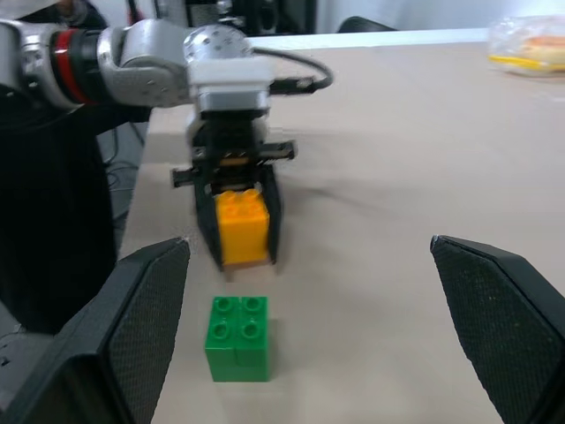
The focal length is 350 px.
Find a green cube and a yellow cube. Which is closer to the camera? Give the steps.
Green cube: pixel (236, 337), depth ~ 16.9 cm
Yellow cube: pixel (239, 226), depth ~ 22.7 cm
Depths: 16.9 < 22.7
Closer to the camera: green cube
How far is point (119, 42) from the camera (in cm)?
26.4
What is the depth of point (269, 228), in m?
0.236
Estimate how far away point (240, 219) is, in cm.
22.7
